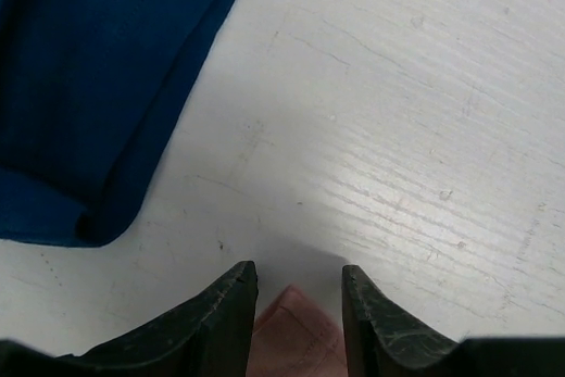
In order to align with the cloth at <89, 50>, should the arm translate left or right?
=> Left
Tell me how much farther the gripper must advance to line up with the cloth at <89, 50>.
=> About 1.8 in
